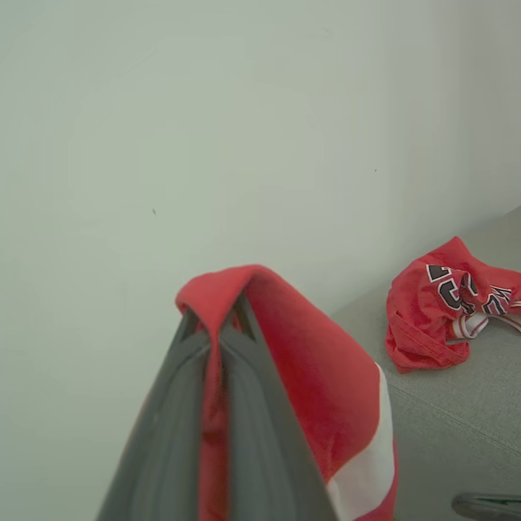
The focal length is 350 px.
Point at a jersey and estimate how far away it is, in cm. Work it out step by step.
Position in the image: (452, 291)
Edges: (450, 241), (477, 335)
Size in pixels = √((477 − 450)² + (335 − 241)²) = 98 px
True size ≈ 14.3 cm
Distance from the camera = focal length × true size ÷ size in pixels = 350 × 14.3 ÷ 98 = 51.1 cm
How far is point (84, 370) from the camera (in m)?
0.578
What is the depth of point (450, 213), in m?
1.044
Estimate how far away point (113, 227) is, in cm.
55.5
